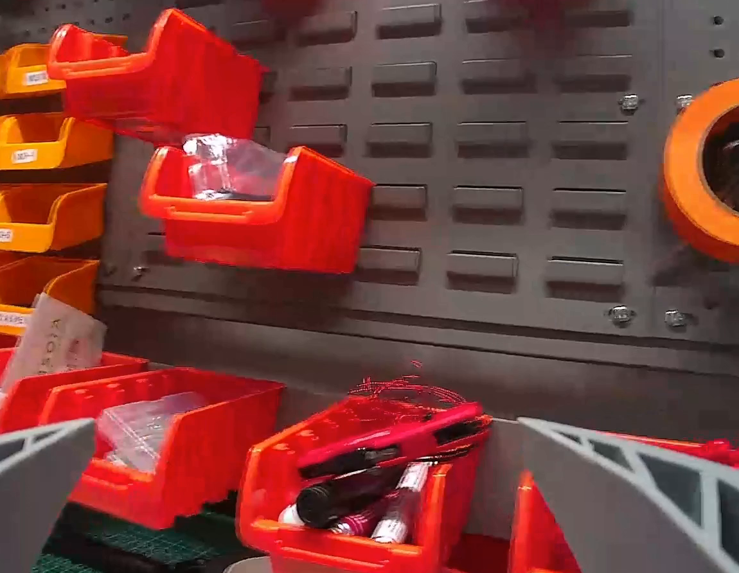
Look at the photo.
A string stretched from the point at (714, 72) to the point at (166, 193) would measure 389mm.
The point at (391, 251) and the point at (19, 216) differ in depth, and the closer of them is the point at (391, 251).
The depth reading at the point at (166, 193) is 393mm.
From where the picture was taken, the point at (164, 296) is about 567mm away.
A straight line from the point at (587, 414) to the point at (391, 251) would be 188mm long.
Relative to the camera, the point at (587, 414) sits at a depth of 456mm.
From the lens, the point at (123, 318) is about 588mm away.
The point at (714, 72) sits 431mm from the camera.
